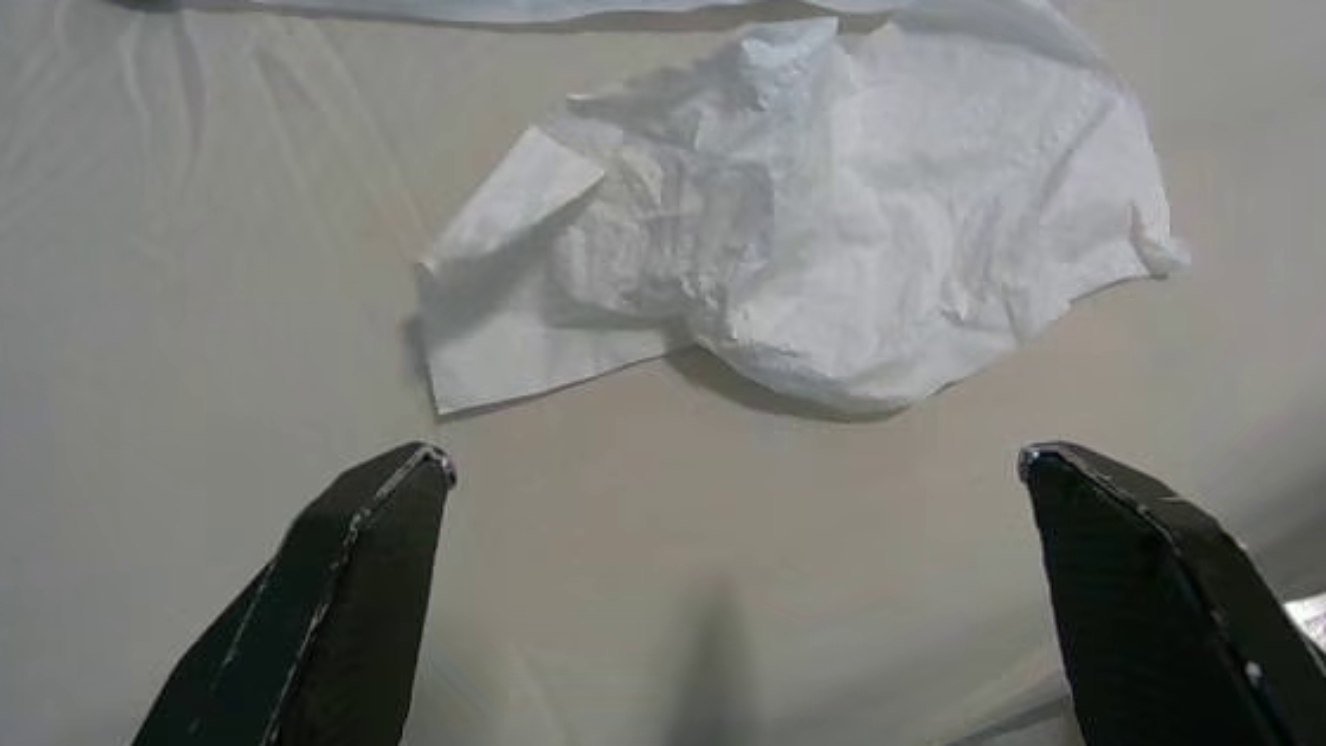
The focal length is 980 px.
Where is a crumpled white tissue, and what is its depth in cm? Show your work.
Pixel: (827, 247)
Endpoints: (456, 215), (1169, 219)
Size in the image = sqrt((1169 - 456)^2 + (219 - 215)^2) = 713 px
True size: about 15.0 cm
Depth = focal length * true size / size in the image = 980 * 15.0 / 713 = 20.6 cm
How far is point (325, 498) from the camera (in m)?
0.09
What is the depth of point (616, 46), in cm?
25.9
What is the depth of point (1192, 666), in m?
0.07
